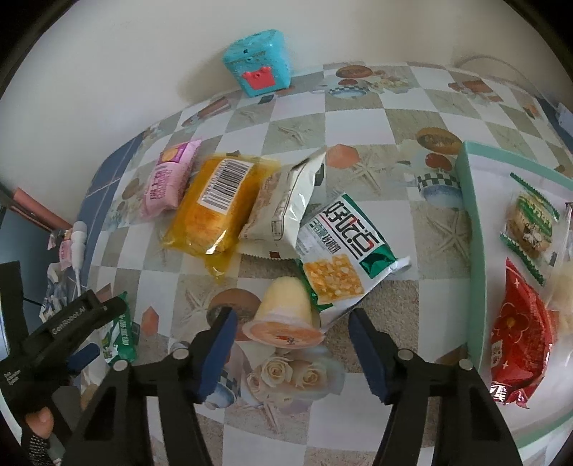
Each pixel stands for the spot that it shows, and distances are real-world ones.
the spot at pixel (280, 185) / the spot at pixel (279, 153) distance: 3 in.
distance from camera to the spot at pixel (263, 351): 6 in.
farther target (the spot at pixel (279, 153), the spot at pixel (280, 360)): The spot at pixel (279, 153).
